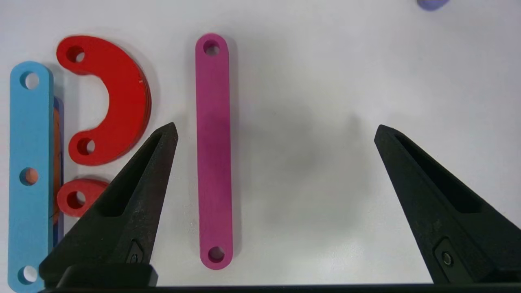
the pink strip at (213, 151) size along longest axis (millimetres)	129
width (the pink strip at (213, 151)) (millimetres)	19
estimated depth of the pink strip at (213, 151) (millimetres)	145
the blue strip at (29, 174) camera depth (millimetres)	137
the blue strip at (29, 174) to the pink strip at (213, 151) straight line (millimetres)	98
